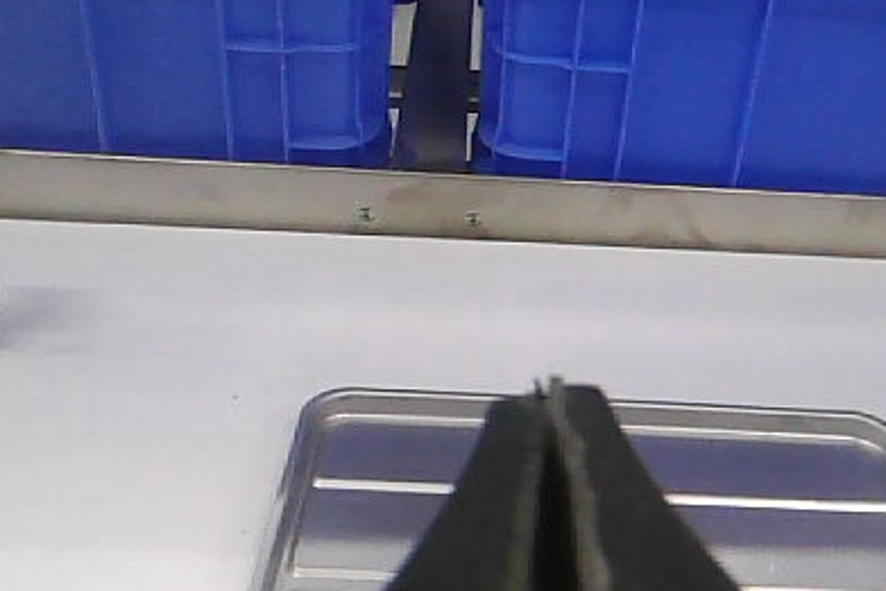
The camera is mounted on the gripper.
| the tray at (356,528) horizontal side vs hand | left |
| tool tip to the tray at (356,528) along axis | 222 millimetres |
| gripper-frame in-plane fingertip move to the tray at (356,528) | 64 millimetres left, 181 millimetres down |
